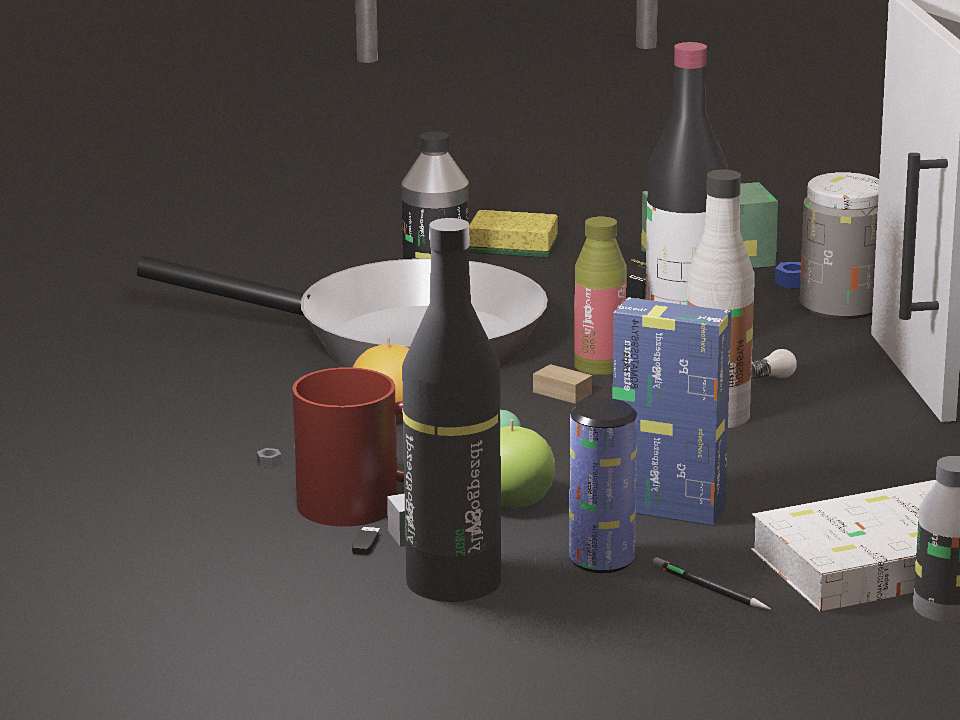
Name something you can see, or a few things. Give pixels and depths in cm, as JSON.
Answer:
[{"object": "pen", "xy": [707, 583], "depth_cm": 209.1}]

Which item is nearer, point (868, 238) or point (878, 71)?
point (868, 238)

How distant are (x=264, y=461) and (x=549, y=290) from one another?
506mm

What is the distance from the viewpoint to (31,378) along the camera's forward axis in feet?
8.227

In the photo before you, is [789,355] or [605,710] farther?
[789,355]

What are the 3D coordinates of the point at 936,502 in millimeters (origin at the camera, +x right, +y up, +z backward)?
(349, -109, -2017)

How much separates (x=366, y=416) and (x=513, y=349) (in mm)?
374

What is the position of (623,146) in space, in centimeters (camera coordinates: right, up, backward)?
(17.2, 25.6, -316.3)

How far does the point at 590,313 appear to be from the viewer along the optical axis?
2485 millimetres

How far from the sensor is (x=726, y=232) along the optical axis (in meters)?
2.331

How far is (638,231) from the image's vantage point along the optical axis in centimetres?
288.1

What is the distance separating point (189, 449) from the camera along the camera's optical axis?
92.62 inches

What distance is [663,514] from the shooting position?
221.4 centimetres

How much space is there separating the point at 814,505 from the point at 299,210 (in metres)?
0.969

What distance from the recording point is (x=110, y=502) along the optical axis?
225.2cm

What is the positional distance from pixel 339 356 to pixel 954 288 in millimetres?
585

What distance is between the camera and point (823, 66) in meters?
3.477

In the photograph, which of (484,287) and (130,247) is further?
(130,247)
